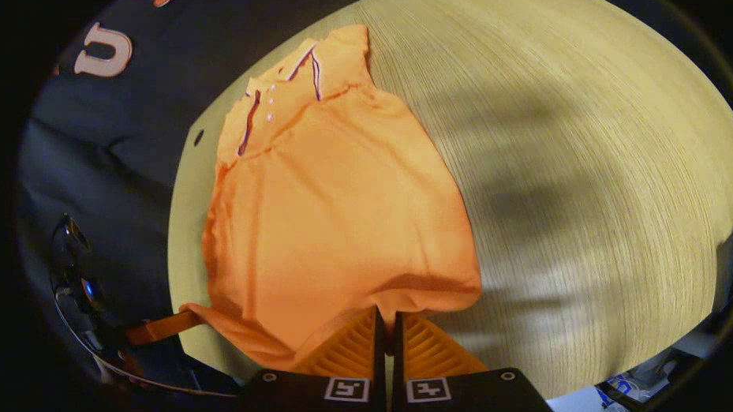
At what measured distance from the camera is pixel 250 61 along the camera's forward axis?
1.701 ft

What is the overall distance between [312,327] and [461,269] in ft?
0.453

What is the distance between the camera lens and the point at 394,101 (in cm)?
21.5

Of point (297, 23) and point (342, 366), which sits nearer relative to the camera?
point (342, 366)

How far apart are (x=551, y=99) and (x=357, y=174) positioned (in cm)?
17.7

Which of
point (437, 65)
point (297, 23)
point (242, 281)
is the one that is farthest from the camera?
point (297, 23)

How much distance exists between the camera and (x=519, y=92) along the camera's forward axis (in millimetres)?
157

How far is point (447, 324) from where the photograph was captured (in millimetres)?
144

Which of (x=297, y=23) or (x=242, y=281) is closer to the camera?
(x=242, y=281)

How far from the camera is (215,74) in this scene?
0.526m

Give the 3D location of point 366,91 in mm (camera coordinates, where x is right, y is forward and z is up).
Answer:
(-2, 236, 133)

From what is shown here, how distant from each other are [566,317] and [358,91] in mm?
285

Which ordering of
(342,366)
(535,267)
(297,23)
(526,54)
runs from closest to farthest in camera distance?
(342,366) < (535,267) < (526,54) < (297,23)

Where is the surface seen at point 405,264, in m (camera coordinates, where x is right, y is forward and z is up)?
(0.027, 0.168, -0.046)

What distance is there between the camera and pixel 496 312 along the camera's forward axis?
0.130 metres

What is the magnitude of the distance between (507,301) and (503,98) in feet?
0.563

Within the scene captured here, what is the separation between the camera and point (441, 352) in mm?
91

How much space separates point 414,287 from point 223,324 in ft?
0.728

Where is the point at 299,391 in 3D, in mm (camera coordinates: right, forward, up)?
(-24, 59, -68)

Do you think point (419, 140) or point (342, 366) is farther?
point (419, 140)

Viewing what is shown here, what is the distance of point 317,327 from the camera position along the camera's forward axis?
0.623 ft

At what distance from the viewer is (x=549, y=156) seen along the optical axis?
13.6cm

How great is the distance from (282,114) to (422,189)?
9.23 inches
